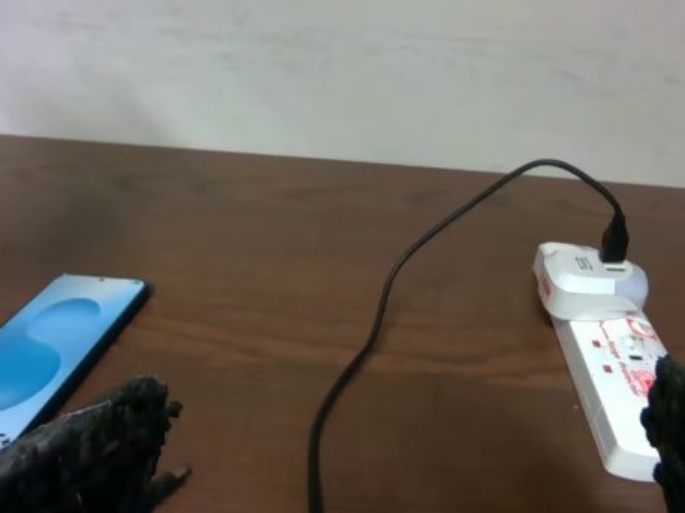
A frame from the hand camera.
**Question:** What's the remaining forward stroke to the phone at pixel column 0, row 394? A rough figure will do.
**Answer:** 14 centimeters

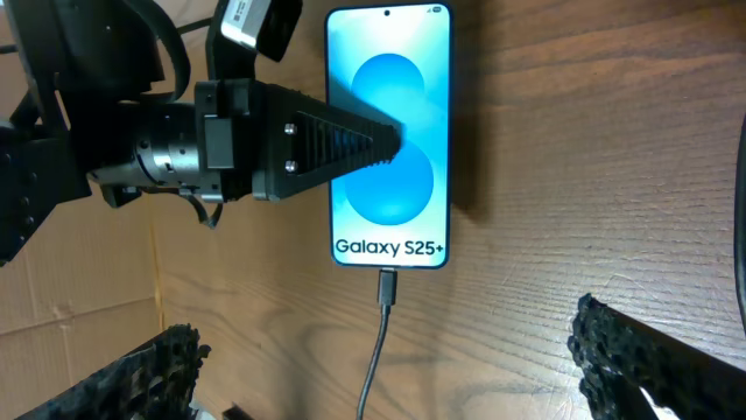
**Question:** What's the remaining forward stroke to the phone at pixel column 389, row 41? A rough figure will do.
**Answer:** 16 centimeters

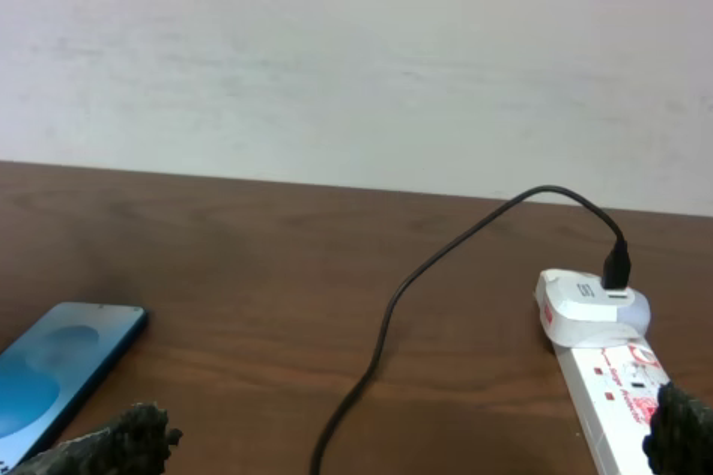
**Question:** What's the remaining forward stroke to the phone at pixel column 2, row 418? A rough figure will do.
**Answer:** 14 centimeters

